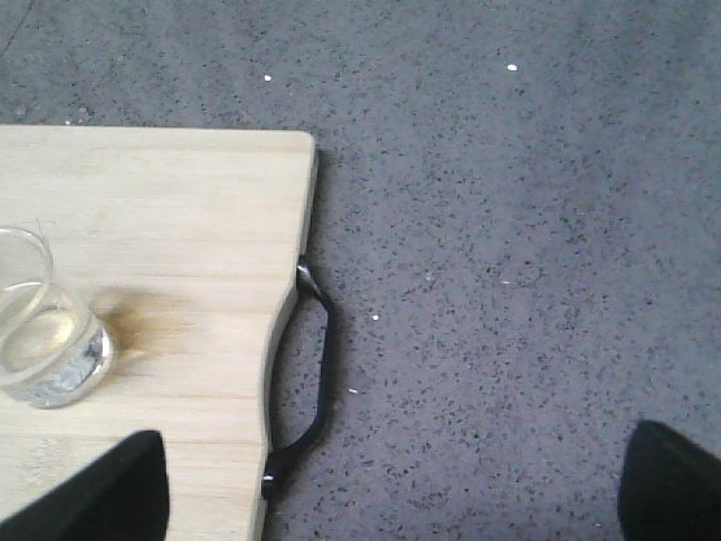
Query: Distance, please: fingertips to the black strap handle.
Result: I'd put it at 14.8 cm.
